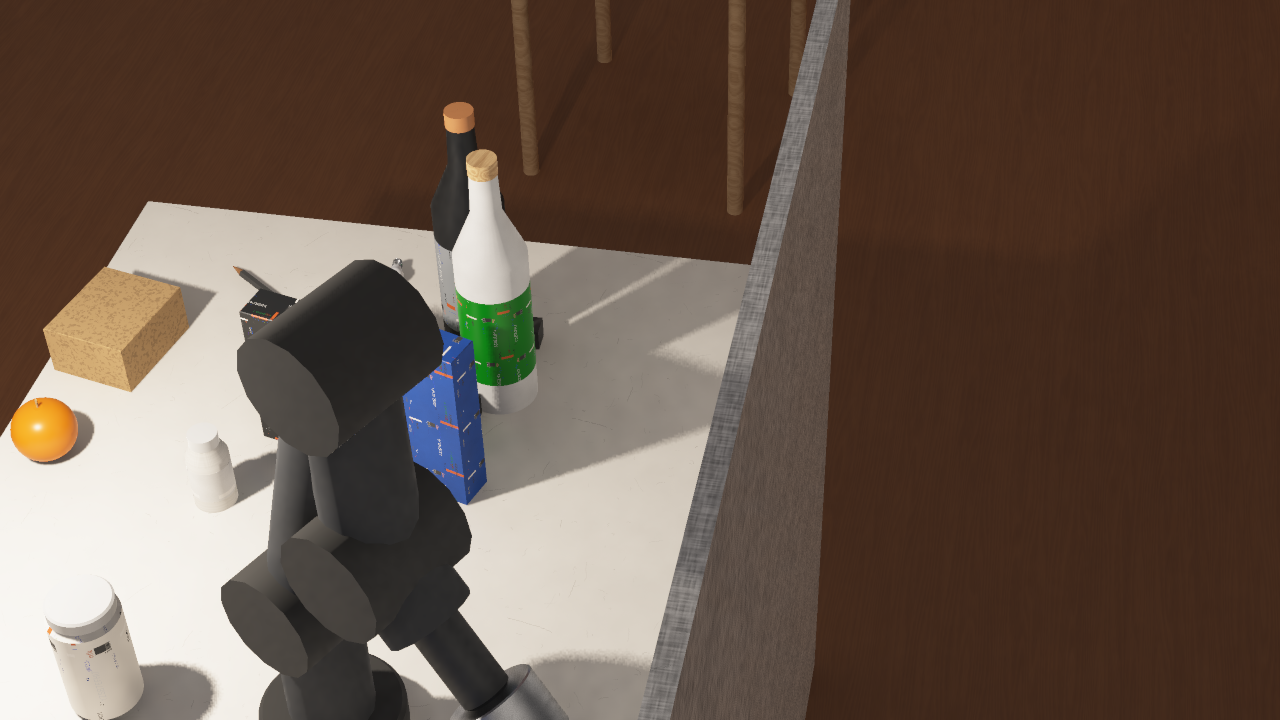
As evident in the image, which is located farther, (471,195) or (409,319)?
(471,195)

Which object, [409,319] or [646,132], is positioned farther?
[646,132]

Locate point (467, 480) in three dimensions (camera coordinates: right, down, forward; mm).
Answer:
(-171, 119, 1997)

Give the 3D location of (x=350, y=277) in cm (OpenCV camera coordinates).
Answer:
(-20.6, -5.9, 143.5)

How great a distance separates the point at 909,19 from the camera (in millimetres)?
3952

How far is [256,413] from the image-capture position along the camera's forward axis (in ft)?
6.963

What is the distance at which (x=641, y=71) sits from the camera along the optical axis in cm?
383.5

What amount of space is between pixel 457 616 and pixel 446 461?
436mm

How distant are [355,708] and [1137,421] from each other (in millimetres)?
1686

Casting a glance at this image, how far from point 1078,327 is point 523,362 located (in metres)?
1.434

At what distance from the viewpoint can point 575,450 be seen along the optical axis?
207.0 centimetres

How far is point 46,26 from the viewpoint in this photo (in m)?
4.002

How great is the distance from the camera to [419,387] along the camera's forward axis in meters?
1.934

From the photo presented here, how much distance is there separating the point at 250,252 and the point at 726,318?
56.0cm

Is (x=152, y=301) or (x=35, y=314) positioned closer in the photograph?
(x=152, y=301)

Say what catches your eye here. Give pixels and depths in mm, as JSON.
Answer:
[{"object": "jar", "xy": [92, 647], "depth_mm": 1751}]

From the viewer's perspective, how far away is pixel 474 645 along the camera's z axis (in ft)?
5.131

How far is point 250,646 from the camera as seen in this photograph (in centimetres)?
169.0
